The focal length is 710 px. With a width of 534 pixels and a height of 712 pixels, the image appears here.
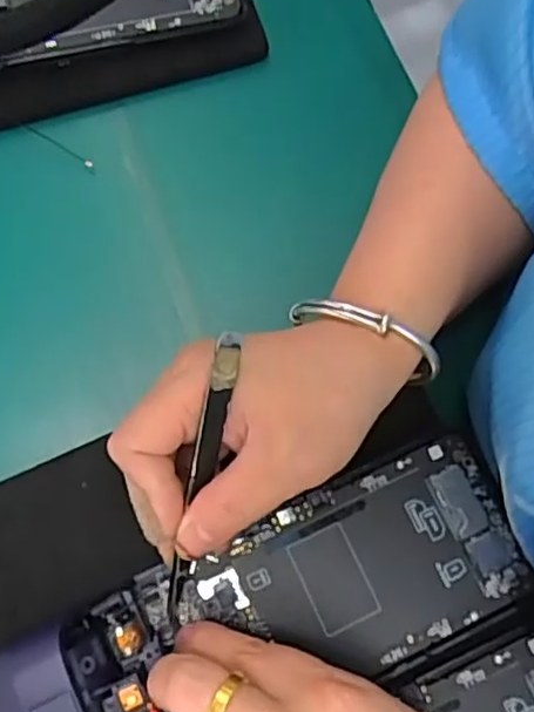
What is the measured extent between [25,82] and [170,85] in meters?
0.075

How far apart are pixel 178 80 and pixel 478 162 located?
16.2 centimetres

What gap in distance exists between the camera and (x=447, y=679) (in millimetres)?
309

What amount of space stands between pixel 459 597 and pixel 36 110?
0.306 m

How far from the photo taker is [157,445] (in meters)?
0.259

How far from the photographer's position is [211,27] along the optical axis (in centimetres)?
35.7

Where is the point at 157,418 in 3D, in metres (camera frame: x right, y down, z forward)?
(-0.041, 0.023, 0.258)

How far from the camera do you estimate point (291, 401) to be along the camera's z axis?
26.1 cm

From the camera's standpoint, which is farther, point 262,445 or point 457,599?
point 457,599

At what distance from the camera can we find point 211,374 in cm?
25.3

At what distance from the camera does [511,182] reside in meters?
0.298

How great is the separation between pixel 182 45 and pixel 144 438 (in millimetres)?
215

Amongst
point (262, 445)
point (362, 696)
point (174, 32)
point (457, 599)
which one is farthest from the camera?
point (174, 32)

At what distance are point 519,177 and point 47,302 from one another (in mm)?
213

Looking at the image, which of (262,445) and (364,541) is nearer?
(262,445)

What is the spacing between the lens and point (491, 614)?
1.035 feet

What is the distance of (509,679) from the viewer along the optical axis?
312 millimetres

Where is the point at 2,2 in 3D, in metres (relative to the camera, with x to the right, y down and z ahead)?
(-0.136, -0.181, 0.343)

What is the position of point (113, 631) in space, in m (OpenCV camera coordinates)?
(-0.061, 0.108, 0.275)

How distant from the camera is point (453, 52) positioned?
12.20 inches

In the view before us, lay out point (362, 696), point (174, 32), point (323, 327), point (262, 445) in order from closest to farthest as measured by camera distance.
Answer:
point (362, 696) < point (262, 445) < point (323, 327) < point (174, 32)

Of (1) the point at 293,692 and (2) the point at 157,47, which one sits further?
(2) the point at 157,47

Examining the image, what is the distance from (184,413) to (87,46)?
0.685 feet
